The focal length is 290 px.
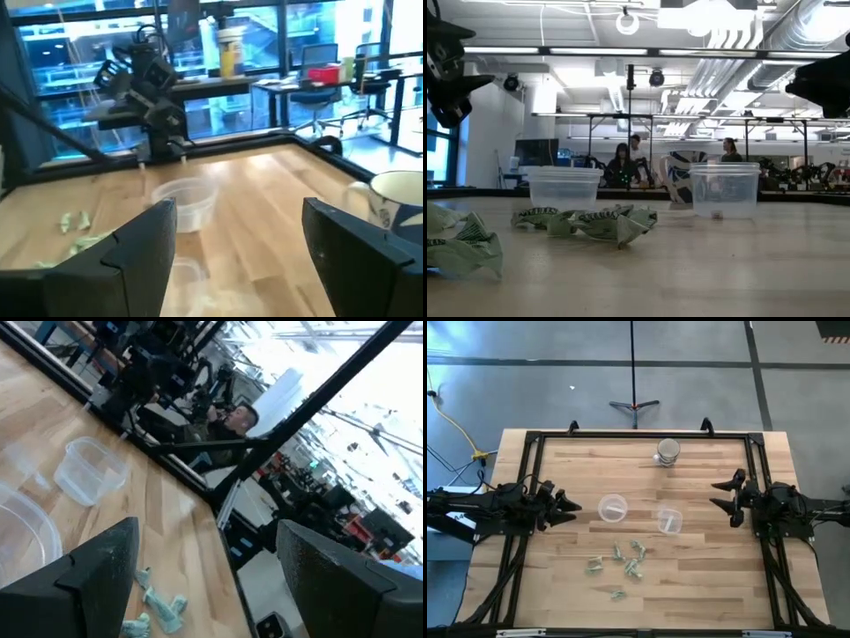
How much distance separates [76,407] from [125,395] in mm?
118

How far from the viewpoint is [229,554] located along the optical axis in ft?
2.197

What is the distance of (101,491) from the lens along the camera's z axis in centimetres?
44.3

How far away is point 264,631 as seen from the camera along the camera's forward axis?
47.5cm

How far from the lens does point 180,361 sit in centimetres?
52.1

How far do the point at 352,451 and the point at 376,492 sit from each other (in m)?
0.634

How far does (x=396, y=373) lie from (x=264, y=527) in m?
3.625

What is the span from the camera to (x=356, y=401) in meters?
4.056

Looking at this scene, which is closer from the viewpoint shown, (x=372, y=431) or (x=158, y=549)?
(x=158, y=549)

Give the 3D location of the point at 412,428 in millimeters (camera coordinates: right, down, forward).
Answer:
(2324, -594, 3605)

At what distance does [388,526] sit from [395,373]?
206.8 centimetres

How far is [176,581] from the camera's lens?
41.8 cm

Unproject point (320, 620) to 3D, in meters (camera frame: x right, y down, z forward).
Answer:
(0.030, 0.038, 0.082)

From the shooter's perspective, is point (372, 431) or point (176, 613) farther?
point (372, 431)

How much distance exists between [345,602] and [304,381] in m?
4.431

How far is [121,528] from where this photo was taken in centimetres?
9.2

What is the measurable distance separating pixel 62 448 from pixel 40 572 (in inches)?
17.27

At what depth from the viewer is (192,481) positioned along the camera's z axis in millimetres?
828

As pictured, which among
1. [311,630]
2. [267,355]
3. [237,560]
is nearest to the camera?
[311,630]

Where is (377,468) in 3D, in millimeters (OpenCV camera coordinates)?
(1829, -124, 3411)

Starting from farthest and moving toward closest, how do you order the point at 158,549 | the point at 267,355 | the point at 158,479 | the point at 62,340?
1. the point at 267,355
2. the point at 62,340
3. the point at 158,479
4. the point at 158,549

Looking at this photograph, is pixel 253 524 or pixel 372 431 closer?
pixel 253 524

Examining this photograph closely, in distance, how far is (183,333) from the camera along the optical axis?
535 mm
